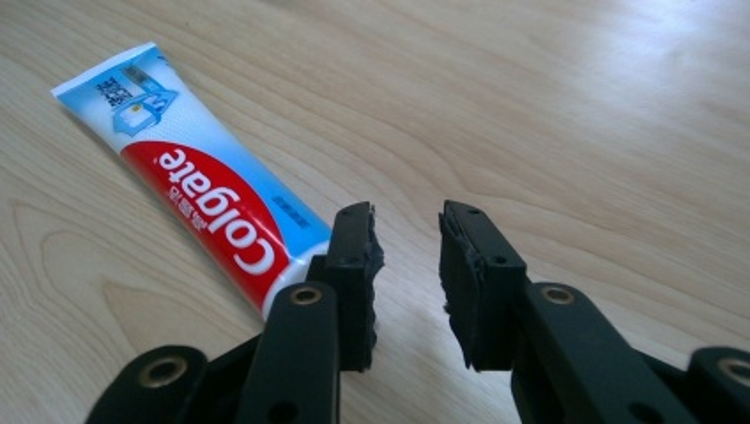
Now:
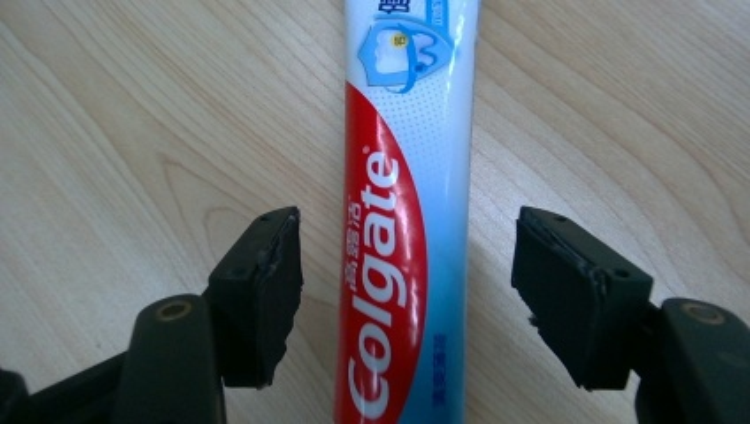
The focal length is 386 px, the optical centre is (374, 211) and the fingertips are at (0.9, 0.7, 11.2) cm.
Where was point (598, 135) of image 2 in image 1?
[353, 135]
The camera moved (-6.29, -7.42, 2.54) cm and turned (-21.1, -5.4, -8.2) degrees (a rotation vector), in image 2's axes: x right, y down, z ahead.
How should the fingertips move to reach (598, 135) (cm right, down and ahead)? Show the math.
Same point in image 1: (353, 135)
Lens distortion: small
With the camera's turn undone = (353, 135) rotated by (21.1, 5.4, 8.2) degrees = (414, -32)
Parallax in x = 414 - 598 = -184 px
Pixels from centre = 414 - 374 = 40 px
Depth = (focal length * move right - pixels from centre * move ahead) / parallax = (386 * (-6.29) - 40 * 2.54) / (-184) = (-2427.94 - 101.6) / (-184) = -2529.54 / (-184) = 13.7 cm
Right of the camera = (x - centre x) * depth / focal length = (598 - 374) * 13.7 / 386 = 8.0 cm
Down from the camera = (y - centre y) * depth / focal length = (135 - 211) * 13.7 / 386 = -2.7 cm
Offset = (right, down, depth) - fingertips = (8.0, -2.7, 13.7) - (0.9, 0.7, 11.2) = (7.1, -3.4, 2.5) cm
Would the fingertips close on that exact spot? no
